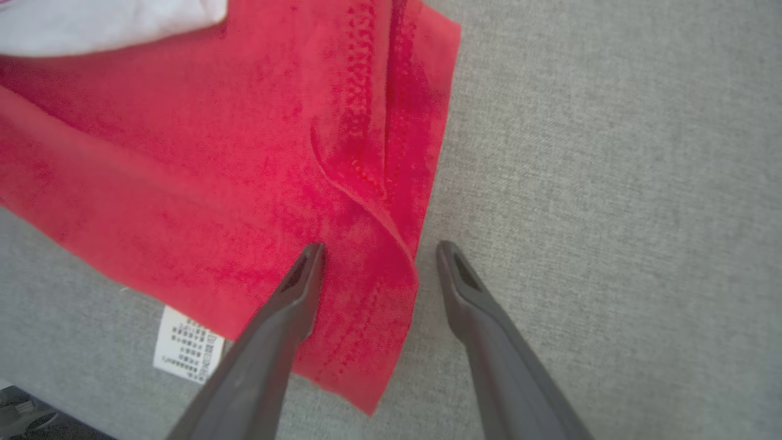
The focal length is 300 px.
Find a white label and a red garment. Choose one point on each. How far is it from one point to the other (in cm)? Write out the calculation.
White label: at (188, 349), depth ~ 10.5 cm
Red garment: at (212, 147), depth ~ 11.4 cm
Gap in the image plane ~ 7.5 cm
Depth gap = 11.4 - 10.5 = 0.9 cm
Total distance = sqrt(gap in the image plane**2 + depth gap**2) = sqrt(7.5**2 + 0.9**2) = 7.6 cm
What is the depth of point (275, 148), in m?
0.112
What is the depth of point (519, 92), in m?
0.108
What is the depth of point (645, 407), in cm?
9.0
